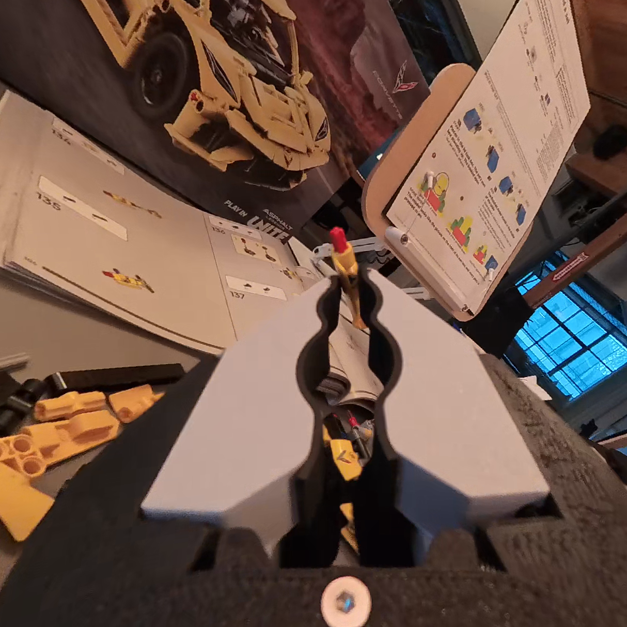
From the camera, point (211, 385) is more distant than point (454, 467) by 2.2cm.
From the camera, point (605, 78) is more distant than point (164, 510) by 397.4cm.
From the camera, point (426, 110) is more distant than point (391, 623) by 43.0cm.
The distance between the lens and point (561, 472) is 6.5cm.
Point (426, 110) and point (605, 78) are 512.1cm apart.
The actual distance between point (561, 472) and point (454, 467) is close to 1.8cm.
